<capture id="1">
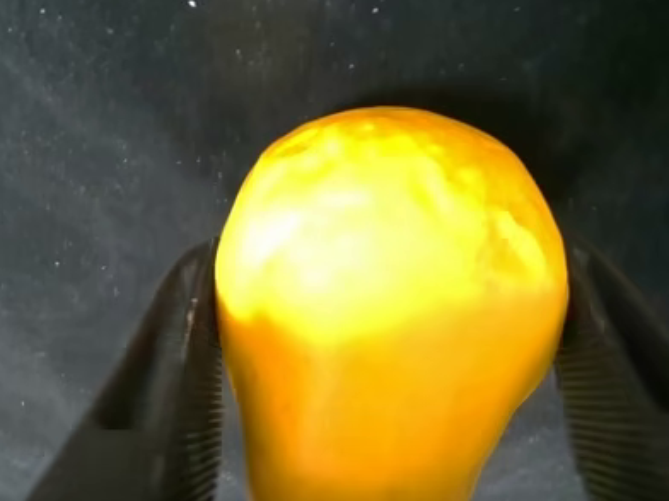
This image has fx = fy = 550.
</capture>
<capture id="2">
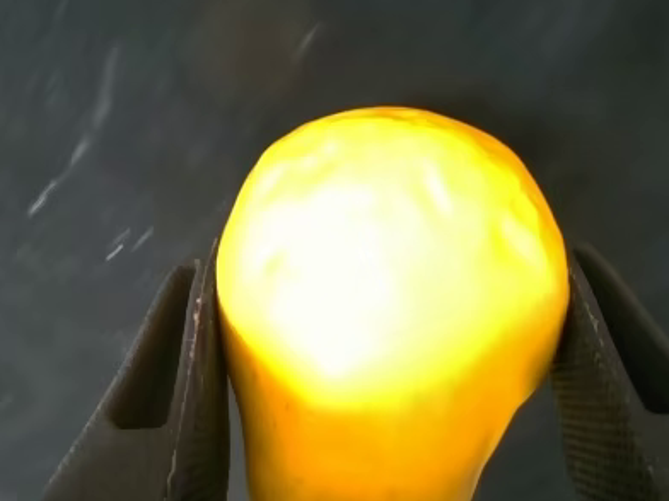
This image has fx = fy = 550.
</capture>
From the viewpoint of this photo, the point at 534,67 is 151 millimetres away.
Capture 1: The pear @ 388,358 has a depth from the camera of 84 millimetres.
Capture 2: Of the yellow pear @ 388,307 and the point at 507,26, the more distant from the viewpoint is the point at 507,26.
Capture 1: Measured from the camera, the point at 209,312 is 104 millimetres away.
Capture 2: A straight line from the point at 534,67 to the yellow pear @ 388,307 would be 99 millimetres long.
